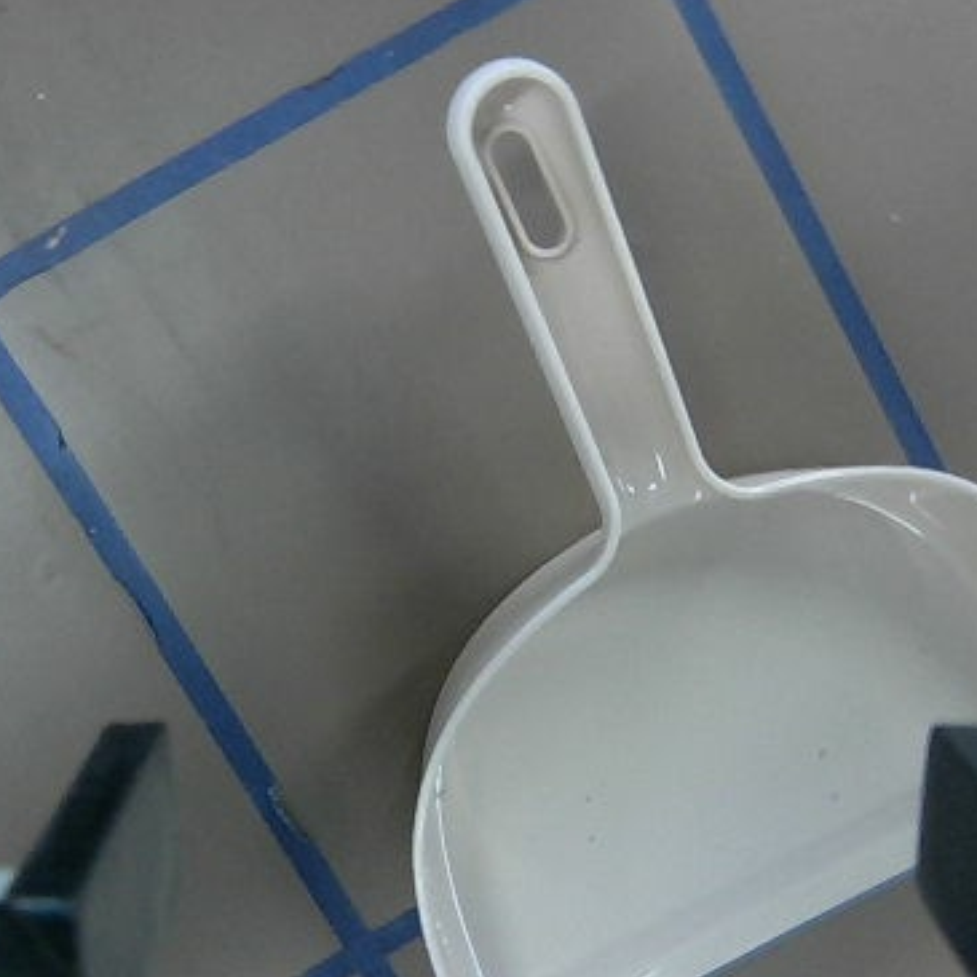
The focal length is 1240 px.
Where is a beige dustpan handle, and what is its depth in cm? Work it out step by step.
Position in the image: (517, 129)
Endpoints: (488, 64), (665, 506)
Span in the image = sqrt((665 - 488)^2 + (506 - 64)^2) = 476 px
Physical span: about 14.7 cm
Depth = focal length * physical span / span in the image = 1240 * 14.7 / 476 = 38.3 cm
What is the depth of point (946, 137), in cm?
39.8
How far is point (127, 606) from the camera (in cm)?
37.4
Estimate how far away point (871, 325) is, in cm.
40.0
